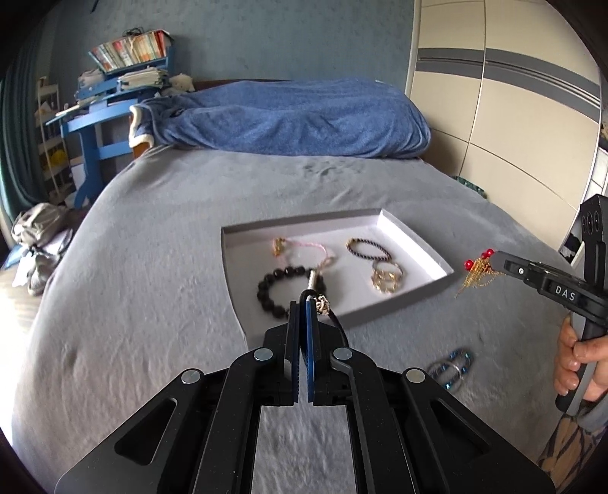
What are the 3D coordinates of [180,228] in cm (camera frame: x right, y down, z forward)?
(-22.0, -4.1, 37.4)

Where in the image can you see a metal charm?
(323, 304)

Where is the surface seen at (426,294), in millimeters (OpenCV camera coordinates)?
(165, 59, 281)

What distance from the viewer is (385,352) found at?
0.22 metres

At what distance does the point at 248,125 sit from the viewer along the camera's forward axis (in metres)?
0.85

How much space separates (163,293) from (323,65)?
6.127ft

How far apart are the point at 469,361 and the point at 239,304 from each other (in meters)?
0.28

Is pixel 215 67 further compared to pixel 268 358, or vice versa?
pixel 215 67

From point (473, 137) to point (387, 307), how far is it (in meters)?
1.58

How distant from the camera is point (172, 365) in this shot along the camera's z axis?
18.4 centimetres

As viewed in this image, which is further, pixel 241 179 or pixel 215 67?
pixel 215 67

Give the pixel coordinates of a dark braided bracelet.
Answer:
(369, 249)

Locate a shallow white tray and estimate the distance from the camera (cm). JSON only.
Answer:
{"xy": [414, 243], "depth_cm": 35.9}

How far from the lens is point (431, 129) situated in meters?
1.48

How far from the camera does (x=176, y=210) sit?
1.390 ft

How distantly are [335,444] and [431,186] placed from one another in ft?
2.69

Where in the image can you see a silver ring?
[452,369]

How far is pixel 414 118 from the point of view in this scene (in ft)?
3.02

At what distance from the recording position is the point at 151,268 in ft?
0.93

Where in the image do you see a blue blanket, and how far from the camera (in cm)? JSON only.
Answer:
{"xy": [289, 114], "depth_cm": 87.2}

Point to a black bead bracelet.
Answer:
(266, 293)

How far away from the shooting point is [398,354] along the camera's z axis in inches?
8.68

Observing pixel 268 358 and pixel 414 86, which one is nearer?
pixel 268 358
